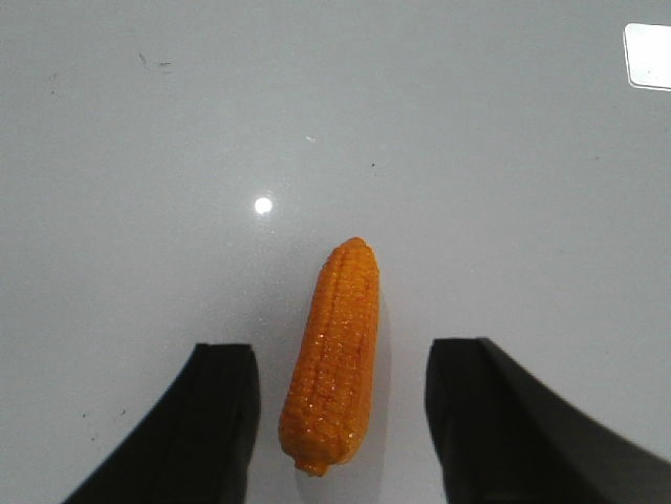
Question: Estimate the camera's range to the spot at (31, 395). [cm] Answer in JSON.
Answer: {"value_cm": 31.4}

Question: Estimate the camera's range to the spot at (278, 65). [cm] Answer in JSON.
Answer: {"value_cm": 43.2}

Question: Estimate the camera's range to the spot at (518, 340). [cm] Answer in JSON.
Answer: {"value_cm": 32.2}

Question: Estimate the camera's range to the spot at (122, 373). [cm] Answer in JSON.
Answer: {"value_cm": 31.9}

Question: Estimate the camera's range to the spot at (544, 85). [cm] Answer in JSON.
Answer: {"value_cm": 41.3}

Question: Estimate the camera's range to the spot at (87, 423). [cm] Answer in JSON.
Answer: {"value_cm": 30.7}

